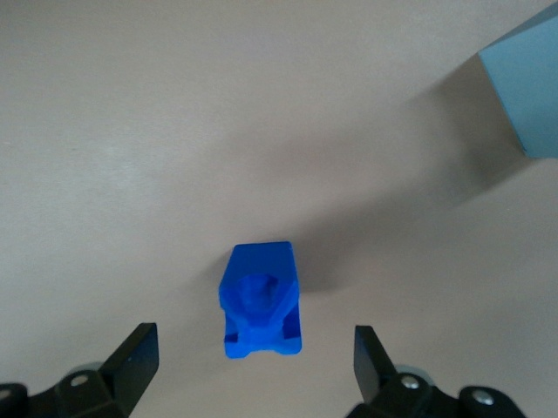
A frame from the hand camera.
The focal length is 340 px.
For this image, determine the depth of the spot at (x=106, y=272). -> 264 millimetres
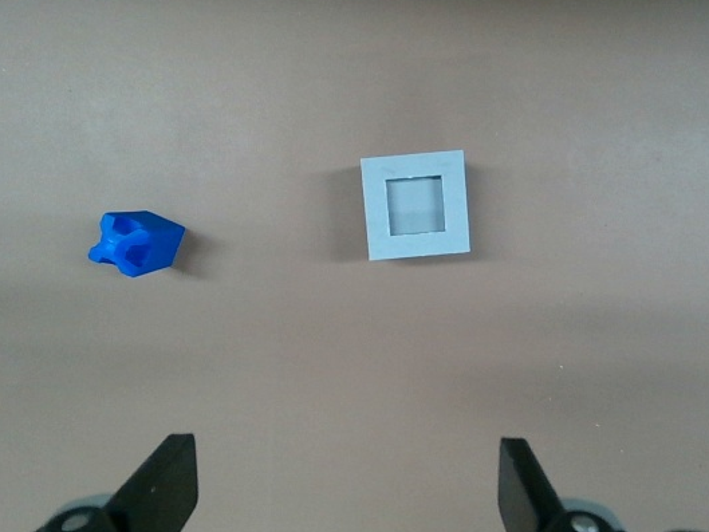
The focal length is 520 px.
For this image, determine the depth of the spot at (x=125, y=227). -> 473 millimetres
